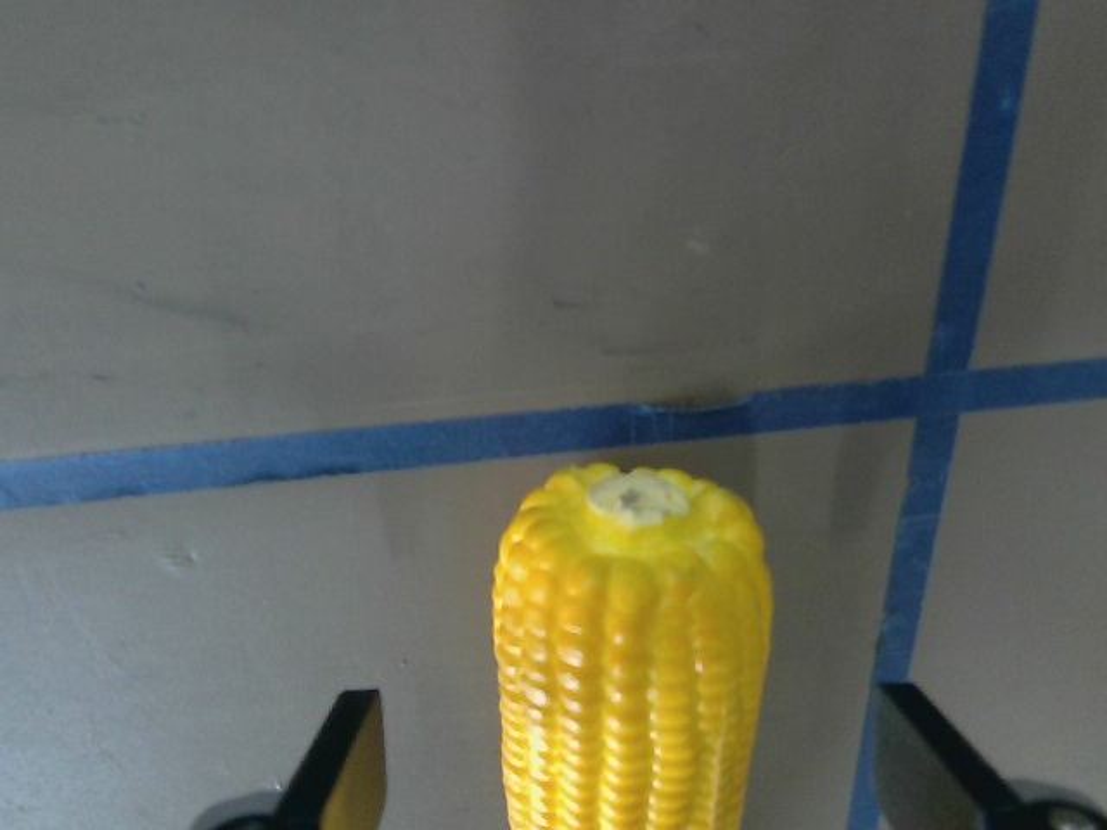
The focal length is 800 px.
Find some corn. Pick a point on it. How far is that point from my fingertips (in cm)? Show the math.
Where the fingertips would meet: at (620, 704), depth ≈ 16.0 cm
Corn: at (632, 595), depth ≈ 12.6 cm
Forward = object depth - fingertip depth = 12.6 - 16.0 = -3.4 cm
Right of the fingertips ≈ -0.1 cm
Down from the fingertips ≈ -3.0 cm
Total distance = √(forward² + right² + down²) = √((-3.4)² + (-0.1)² + (-3.0)²) = 4.5 cm
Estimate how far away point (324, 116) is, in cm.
13.0
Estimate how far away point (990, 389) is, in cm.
16.9
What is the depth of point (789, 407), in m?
0.16
